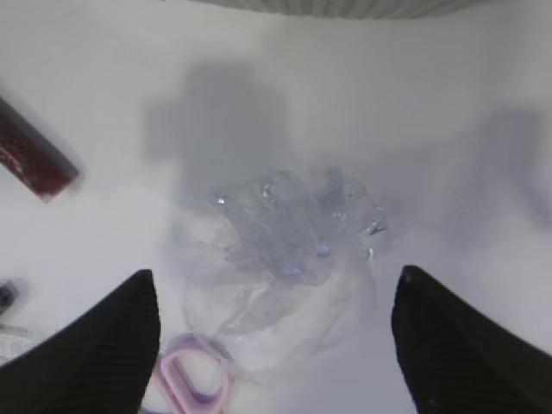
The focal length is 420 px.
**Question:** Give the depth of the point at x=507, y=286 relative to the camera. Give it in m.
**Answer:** Approximately 0.17 m.

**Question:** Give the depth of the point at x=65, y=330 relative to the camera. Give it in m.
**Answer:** Approximately 0.09 m.

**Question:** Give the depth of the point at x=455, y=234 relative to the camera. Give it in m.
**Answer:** Approximately 0.17 m.

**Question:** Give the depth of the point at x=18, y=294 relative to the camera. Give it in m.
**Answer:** Approximately 0.19 m.

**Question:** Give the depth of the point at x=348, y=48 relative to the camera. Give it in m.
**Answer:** Approximately 0.16 m.

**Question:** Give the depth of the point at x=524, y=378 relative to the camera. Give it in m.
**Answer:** Approximately 0.07 m.

